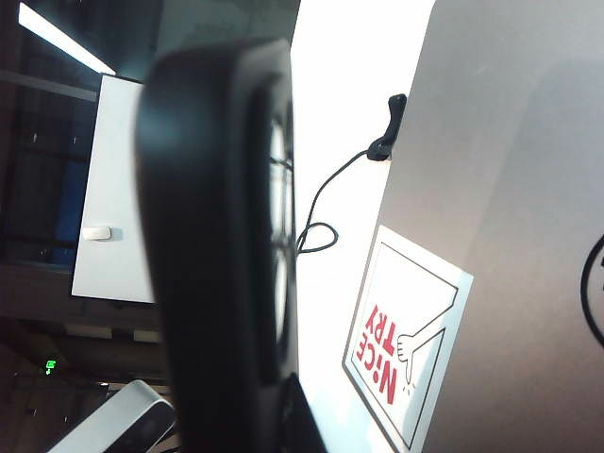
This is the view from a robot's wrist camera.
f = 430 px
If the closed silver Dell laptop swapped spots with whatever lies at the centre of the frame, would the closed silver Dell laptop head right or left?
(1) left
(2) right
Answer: (1) left
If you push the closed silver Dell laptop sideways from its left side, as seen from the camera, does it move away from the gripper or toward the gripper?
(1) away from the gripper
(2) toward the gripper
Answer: (1) away from the gripper
